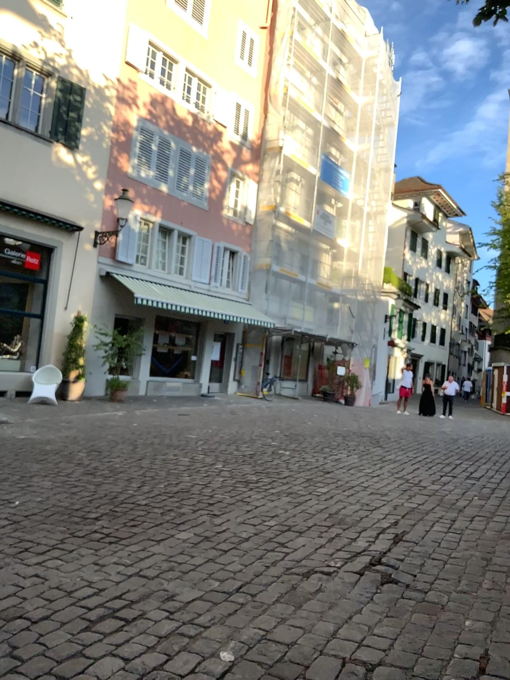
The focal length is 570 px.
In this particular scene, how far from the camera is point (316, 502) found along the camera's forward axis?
4965 millimetres

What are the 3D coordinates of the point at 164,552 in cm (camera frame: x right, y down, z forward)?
(-57, 140, 363)

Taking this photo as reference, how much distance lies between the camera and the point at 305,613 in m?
2.81

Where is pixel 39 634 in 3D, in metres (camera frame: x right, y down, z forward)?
(-0.96, 1.35, 2.54)

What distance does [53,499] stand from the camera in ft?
15.8

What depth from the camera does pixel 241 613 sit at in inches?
110

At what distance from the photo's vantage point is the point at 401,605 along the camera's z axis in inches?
115

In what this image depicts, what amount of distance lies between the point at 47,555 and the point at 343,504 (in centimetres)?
246

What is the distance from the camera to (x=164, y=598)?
2.95m

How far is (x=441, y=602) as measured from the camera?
2.98 m

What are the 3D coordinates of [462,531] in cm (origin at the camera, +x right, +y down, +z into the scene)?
(155, 148, 423)

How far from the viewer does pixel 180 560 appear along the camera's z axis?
11.5 feet

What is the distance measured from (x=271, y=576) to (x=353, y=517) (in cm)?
142

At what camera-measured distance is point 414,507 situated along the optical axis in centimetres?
485
